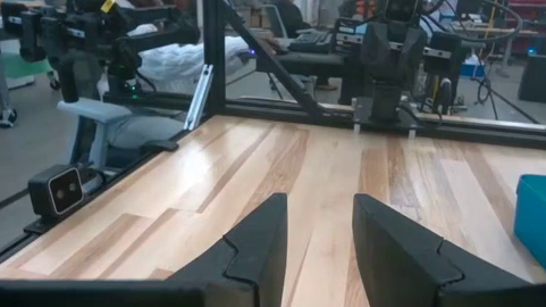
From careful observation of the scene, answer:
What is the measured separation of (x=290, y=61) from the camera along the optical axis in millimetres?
1232

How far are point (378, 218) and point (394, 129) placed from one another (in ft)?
2.181

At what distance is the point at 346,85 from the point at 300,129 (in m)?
0.479

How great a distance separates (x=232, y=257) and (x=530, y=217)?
424 mm

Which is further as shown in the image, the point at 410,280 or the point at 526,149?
the point at 526,149

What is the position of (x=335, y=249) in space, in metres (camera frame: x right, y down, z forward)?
(0.066, 0.101, 0.387)

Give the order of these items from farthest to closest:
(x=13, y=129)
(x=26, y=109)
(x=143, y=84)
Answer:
(x=26, y=109) → (x=13, y=129) → (x=143, y=84)

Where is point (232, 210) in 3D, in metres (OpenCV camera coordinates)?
(-0.049, 0.069, 0.451)

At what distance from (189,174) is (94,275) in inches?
8.46

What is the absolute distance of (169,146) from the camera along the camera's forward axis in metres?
0.620

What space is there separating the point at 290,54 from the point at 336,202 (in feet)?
2.863

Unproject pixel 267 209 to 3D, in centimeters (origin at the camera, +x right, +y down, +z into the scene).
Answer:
(-0.1, 1.4, 9.2)

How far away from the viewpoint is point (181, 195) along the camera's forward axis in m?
0.485

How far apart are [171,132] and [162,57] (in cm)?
27.5

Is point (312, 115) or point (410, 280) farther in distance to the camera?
point (312, 115)

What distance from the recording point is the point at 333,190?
19.91 inches

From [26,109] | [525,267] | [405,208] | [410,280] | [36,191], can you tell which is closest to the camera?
[410,280]

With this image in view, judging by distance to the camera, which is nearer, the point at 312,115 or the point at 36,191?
the point at 36,191

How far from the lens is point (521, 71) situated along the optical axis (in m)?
4.015

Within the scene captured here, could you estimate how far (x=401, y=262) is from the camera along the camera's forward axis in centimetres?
7.2

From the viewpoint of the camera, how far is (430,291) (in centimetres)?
6.1

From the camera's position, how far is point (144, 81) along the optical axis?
88.3cm

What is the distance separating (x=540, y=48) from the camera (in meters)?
3.848
